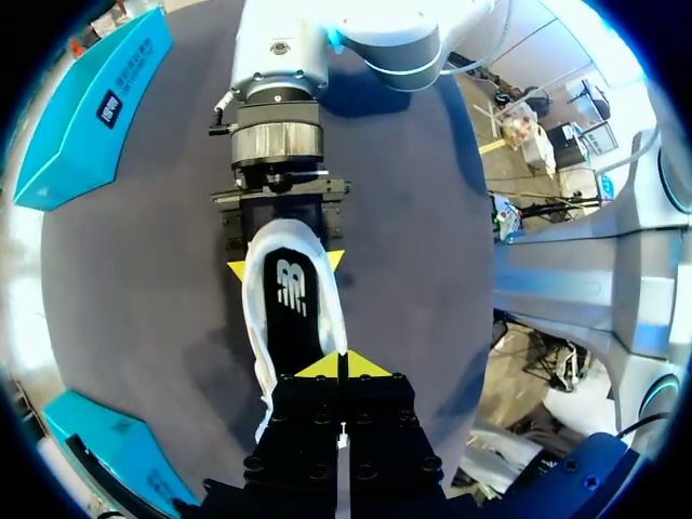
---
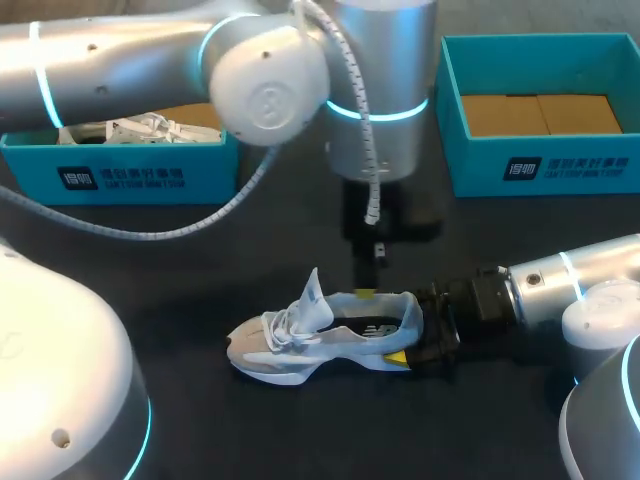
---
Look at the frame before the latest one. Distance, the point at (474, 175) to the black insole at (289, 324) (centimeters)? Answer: Approx. 37.7 cm.
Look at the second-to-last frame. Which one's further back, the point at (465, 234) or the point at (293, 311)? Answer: The point at (465, 234).
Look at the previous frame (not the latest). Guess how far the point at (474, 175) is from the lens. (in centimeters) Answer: Approx. 33.5 cm.
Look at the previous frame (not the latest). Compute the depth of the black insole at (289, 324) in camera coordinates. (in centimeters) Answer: Approx. 23.4 cm.
